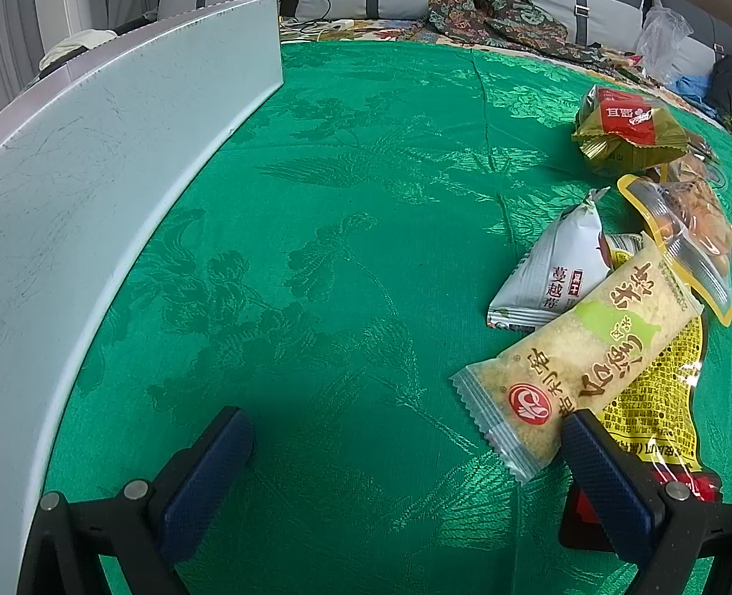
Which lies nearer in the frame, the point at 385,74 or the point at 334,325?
the point at 334,325

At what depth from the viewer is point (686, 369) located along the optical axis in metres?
0.099

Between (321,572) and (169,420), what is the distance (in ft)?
0.250

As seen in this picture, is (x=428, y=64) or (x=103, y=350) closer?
(x=103, y=350)

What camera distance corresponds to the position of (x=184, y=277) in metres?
0.160

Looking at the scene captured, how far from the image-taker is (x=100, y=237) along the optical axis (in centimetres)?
14.1

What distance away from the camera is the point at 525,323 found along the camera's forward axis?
0.429 feet

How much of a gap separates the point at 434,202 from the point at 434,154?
5.2 centimetres

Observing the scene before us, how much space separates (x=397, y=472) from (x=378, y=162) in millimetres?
175

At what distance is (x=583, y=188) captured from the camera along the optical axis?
199 millimetres

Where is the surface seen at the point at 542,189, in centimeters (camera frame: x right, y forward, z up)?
(10.6, 19.6, 6.7)

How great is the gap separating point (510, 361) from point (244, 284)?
0.374 feet

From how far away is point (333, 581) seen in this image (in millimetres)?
84

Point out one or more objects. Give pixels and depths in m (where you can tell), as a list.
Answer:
- long beige cracker packet (577, 362): 0.105 m
- white triangular packet (554, 267): 0.119 m
- clear yellow-edged peanut bag (690, 232)
- pale grey board (75, 184)
- yellow printed pouch (660, 391): 0.098 m

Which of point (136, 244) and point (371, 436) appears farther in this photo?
point (136, 244)

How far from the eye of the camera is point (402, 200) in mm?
188

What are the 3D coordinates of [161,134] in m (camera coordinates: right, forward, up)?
(-0.121, 0.172, 0.094)

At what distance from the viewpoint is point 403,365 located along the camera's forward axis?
12.9cm
